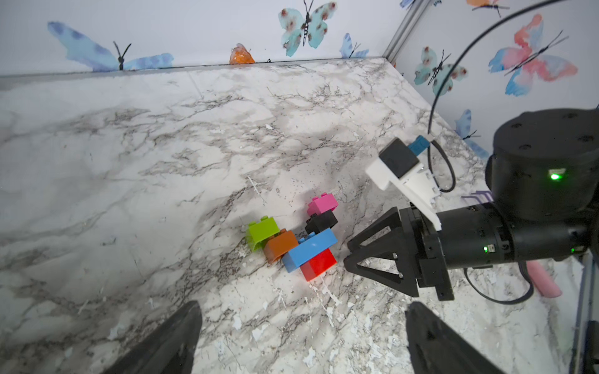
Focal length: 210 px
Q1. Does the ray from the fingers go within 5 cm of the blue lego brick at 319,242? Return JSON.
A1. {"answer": false}

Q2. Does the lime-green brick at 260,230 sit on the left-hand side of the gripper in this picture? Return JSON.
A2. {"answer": true}

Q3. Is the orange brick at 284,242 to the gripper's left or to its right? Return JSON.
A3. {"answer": "left"}

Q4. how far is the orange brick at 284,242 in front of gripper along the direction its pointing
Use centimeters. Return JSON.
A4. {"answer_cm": 12.5}

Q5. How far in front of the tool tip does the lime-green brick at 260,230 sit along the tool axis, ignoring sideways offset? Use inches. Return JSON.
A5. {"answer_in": 5.1}

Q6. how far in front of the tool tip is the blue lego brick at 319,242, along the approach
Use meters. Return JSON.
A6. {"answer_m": 0.133}

